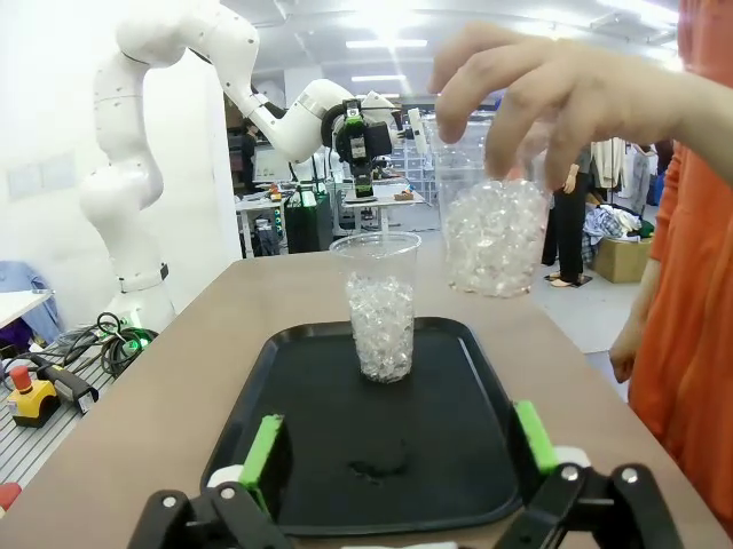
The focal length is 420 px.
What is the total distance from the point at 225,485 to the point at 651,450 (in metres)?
0.323

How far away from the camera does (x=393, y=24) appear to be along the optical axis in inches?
142.83

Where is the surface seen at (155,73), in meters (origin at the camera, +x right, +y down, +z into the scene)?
(-0.914, -0.968, 1.559)

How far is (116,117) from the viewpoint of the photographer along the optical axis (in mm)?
669

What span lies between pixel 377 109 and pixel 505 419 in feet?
1.744

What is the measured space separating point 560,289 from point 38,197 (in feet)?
11.448

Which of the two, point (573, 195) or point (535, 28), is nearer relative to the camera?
point (573, 195)

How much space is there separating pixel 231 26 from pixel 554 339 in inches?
29.79

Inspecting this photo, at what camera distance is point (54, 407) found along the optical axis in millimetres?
588

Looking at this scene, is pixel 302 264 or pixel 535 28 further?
pixel 535 28

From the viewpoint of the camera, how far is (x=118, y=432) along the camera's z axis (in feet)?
1.179

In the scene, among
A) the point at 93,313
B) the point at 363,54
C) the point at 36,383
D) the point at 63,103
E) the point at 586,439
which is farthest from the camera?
the point at 363,54

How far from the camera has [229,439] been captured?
1.121ft

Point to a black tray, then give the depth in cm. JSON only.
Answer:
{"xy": [458, 458], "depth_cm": 30.1}

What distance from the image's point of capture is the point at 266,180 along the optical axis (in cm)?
346.9

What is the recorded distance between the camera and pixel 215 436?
0.355m

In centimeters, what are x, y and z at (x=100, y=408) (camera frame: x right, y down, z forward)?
(-29.6, 13.9, 40.3)

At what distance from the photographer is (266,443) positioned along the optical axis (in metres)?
0.119

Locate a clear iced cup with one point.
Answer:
(380,303)
